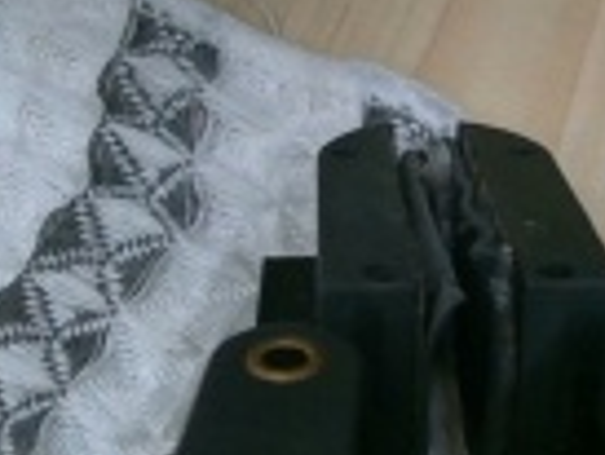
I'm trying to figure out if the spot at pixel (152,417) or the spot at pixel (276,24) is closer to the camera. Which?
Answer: the spot at pixel (152,417)
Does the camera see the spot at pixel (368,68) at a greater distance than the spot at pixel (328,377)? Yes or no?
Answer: yes
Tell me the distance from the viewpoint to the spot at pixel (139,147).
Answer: about 4.7 in
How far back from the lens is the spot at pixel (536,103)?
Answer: about 4.7 in
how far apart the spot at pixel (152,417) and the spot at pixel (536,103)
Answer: about 2.4 in
